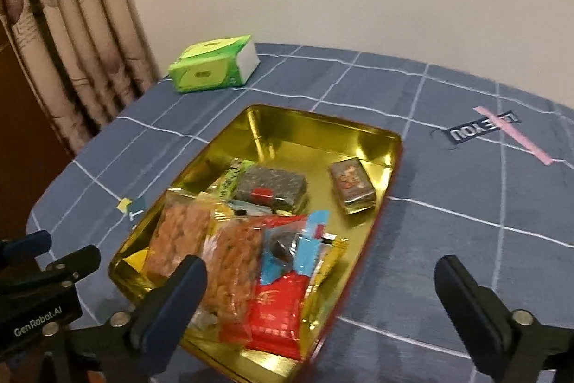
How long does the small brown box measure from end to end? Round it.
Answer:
About 5 cm.
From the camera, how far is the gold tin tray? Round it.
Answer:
About 30 cm.
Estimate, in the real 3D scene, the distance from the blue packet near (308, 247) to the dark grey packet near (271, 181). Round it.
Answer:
About 11 cm.
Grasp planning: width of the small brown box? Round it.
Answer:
About 3 cm.
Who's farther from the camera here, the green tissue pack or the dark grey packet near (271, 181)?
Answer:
The green tissue pack.
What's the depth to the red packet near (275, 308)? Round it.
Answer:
About 17 cm.
